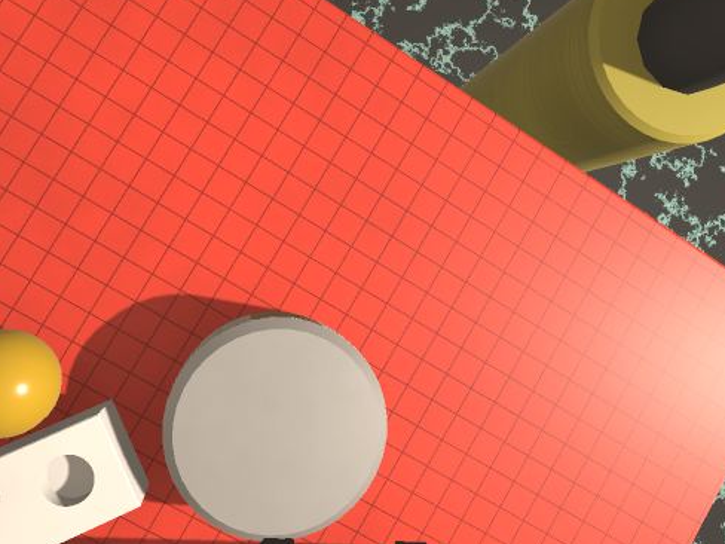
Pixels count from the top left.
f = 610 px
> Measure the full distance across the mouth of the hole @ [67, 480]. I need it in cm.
1.9 cm.
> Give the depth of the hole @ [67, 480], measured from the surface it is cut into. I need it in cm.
0.9 cm.
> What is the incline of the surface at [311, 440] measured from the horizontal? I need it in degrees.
0°.
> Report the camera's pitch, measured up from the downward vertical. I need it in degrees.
12°.
